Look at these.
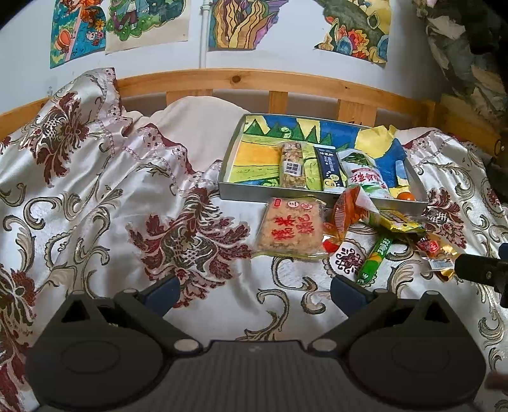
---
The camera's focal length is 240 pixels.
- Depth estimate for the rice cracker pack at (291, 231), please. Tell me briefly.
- Around 27.3 cm.
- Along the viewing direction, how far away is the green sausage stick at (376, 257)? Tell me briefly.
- It's roughly 24.3 cm from the lens.
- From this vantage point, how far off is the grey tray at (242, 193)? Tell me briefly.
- Roughly 35.1 cm from the viewpoint.
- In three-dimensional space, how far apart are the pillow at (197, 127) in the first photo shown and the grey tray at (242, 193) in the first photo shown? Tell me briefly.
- Somewhere around 21.9 cm.
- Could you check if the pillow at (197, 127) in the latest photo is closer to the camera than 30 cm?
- nope
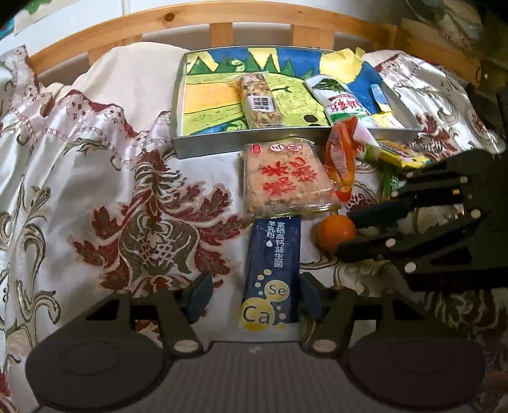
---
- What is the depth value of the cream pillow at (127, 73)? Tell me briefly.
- Roughly 29.4 cm from the viewpoint.
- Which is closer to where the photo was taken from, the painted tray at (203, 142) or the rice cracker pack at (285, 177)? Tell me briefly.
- The rice cracker pack sits closer.
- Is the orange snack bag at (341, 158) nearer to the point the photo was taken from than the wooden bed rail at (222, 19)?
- yep
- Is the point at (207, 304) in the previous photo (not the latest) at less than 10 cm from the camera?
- nope
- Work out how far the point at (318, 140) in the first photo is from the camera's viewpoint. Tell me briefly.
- Around 48.4 cm.
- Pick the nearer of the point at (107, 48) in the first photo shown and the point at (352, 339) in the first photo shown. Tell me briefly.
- the point at (352, 339) in the first photo shown
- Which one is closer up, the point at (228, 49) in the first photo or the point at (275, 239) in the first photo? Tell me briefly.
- The point at (275, 239) in the first photo, by the look of it.
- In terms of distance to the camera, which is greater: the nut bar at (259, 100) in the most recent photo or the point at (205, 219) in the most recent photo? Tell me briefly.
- Farther: the nut bar at (259, 100) in the most recent photo
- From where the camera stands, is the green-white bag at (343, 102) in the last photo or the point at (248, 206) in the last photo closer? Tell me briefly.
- The point at (248, 206) in the last photo is nearer.
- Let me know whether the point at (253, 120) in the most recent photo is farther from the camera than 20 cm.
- yep
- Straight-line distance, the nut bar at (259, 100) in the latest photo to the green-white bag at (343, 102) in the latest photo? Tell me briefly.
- 13.0 cm or so.
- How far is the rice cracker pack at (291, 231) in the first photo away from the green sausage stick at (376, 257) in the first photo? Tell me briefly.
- Roughly 10.6 cm.
